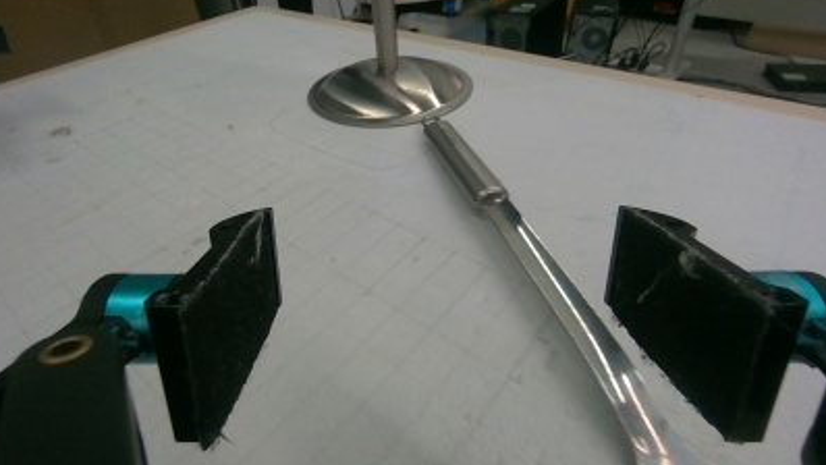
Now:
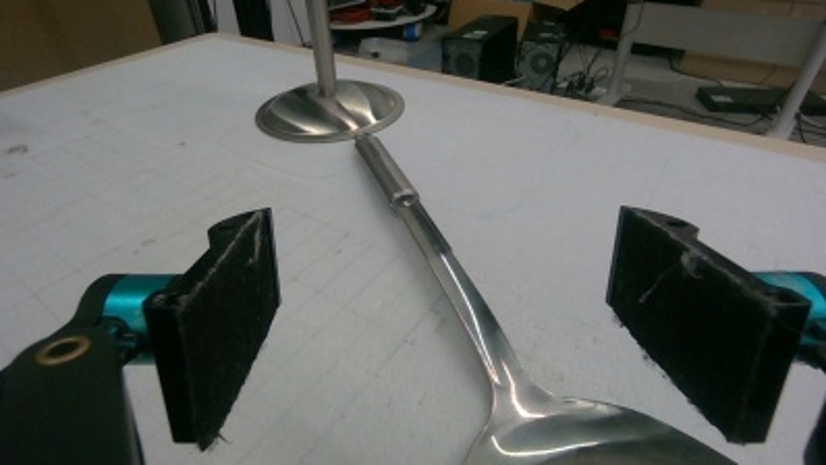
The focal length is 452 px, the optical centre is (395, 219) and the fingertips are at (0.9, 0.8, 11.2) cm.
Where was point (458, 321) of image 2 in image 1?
[578, 357]
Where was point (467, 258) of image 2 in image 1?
[574, 272]
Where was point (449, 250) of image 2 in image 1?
[554, 263]
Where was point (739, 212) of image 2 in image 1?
out of view
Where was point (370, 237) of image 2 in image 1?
[452, 242]
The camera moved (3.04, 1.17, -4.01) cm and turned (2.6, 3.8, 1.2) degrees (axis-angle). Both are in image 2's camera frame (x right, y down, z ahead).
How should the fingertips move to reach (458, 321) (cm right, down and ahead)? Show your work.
Same point in image 1: (578, 357)
Lens distortion: small
Corrected for the turn = (578, 357) rotated by (-2.6, -3.8, -1.2) degrees = (549, 373)
Shift in x = 549 − 458 = 91 px
Pixels from centre = 549 − 395 = 154 px
Depth = (focal length × move right − pixels from centre × move ahead) ÷ shift = (452 × 3.04 − 154 × (-4.01)) ÷ 91 = (1374.08 − (-617.54)) ÷ 91 = 1991.62 ÷ 91 = 21.9 cm
Right of the camera = (x − centre x) × depth ÷ focal length = (458 − 395) × 21.9 ÷ 452 = 3.1 cm
Down from the camera = (y − centre y) × depth ÷ focal length = (321 − 219) × 21.9 ÷ 452 = 4.9 cm
From the fingertips = (right, down, depth) − fingertips = (3.1, 4.9, 21.9) − (0.9, 0.8, 11.2) = (2.2, 4.1, 10.7) cm
Between the fingers? no
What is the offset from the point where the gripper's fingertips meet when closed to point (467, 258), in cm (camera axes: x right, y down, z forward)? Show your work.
Same point in image 1: (574, 272)
Lens distortion: small
Corrected for the turn = (574, 272) rotated by (-2.6, -3.8, -1.2) degrees = (542, 288)
Shift in x = 542 − 467 = 75 px
Pixels from centre = 542 − 395 = 147 px
Depth = (focal length × move right − pixels from centre × move ahead) ÷ shift = (452 × 3.04 − 147 × (-4.01)) ÷ 75 = (1374.08 − (-589.47)) ÷ 75 = 1963.55 ÷ 75 = 26.2 cm
Right of the camera = (x − centre x) × depth ÷ focal length = (467 − 395) × 26.2 ÷ 452 = 4.2 cm
Down from the camera = (y − centre y) × depth ÷ focal length = (258 − 219) × 26.2 ÷ 452 = 2.3 cm
From the fingertips = (right, down, depth) − fingertips = (4.2, 2.3, 26.2) − (0.9, 0.8, 11.2) = (3.3, 1.5, 15.0) cm
Between the fingers? no
